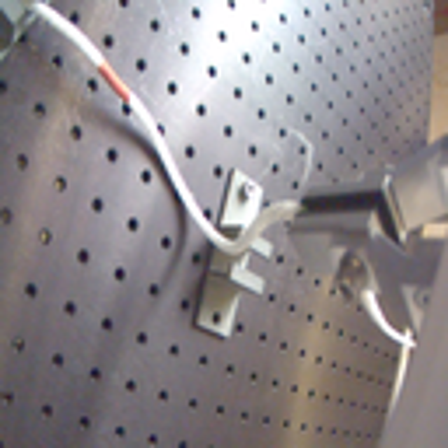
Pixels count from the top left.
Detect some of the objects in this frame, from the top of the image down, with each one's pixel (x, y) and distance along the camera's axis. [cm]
- perforated metal board: [103, 264]; 20.8 cm
- metal bracket: [225, 281]; 24.9 cm

